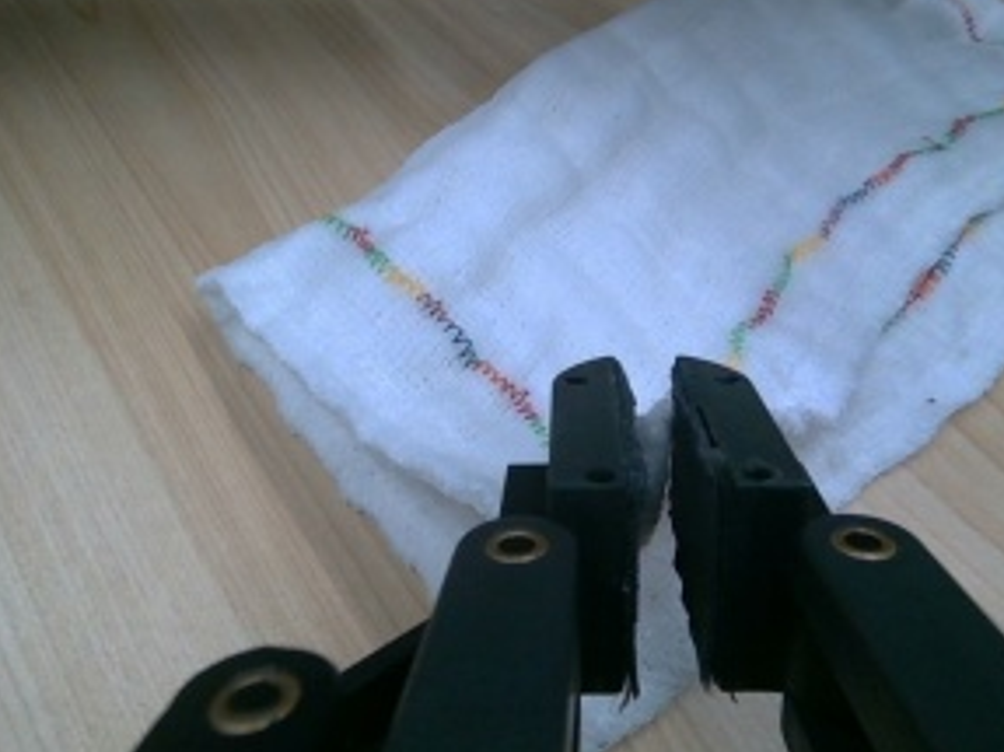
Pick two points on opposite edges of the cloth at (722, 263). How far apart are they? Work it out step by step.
True size ≈ 14.0 cm
Edges: (577, 39), (864, 482)
Size in pixels = √((864 − 577)² + (482 − 39)²) = 528 px
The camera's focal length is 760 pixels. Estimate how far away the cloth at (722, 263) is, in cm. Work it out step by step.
Depth = focal length × true size / size in pixels = 760 × 14.0 / 528 = 20.2 cm
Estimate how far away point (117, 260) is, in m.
0.178
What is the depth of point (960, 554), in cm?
16.6
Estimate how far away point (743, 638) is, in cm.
7.7
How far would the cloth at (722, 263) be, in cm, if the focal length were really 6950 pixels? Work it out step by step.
Depth = focal length × true size / size in pixels = 6950 × 14.0 / 528 = 184.3 cm
